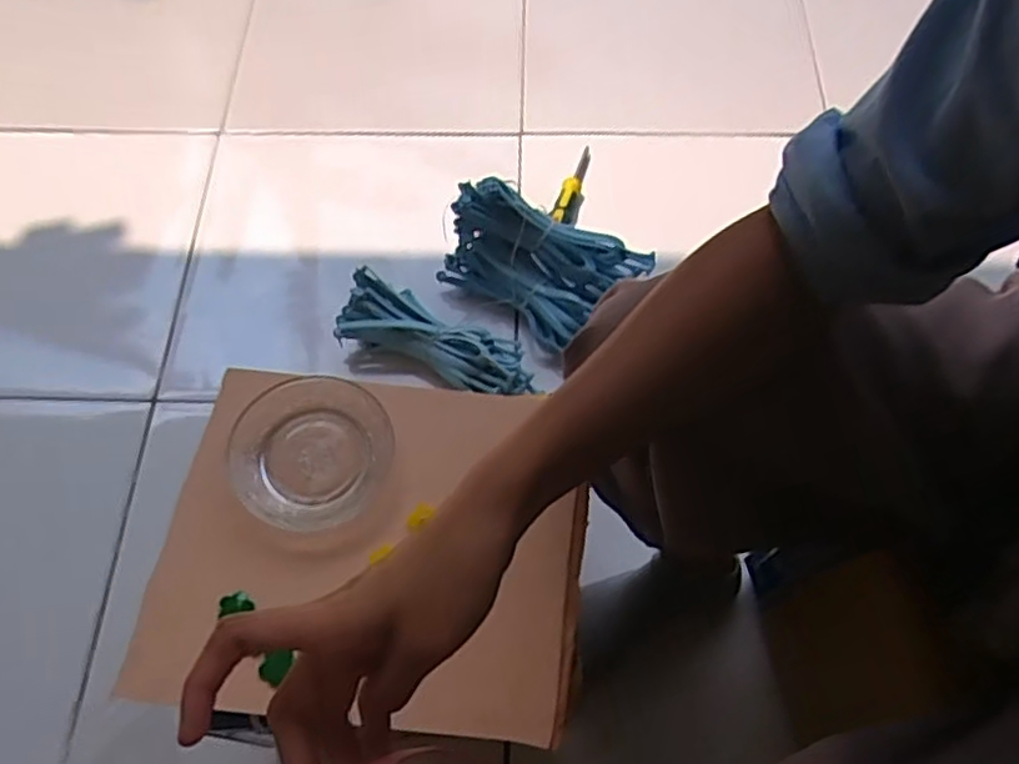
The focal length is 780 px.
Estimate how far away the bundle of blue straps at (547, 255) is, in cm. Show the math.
Edge pixels: (461, 183), (649, 275)
True span ~ 22.7 cm
Span in pixels = sqrt((649 - 461)**2 + (275 - 183)**2) = 209 px
Depth = focal length * true span / span in pixels = 780 * 22.7 / 209 = 84.7 cm
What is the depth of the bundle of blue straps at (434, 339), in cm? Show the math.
Edge pixels: (347, 300), (535, 390)
True span ~ 22.1 cm
Span in pixels = sqrt((535 - 347)**2 + (390 - 300)**2) = 208 px
Depth = focal length * true span / span in pixels = 780 * 22.1 / 208 = 82.9 cm
